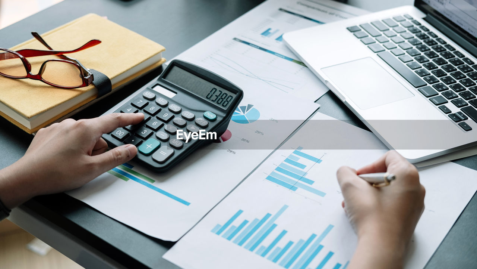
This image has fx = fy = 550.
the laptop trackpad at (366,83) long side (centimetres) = 12.3
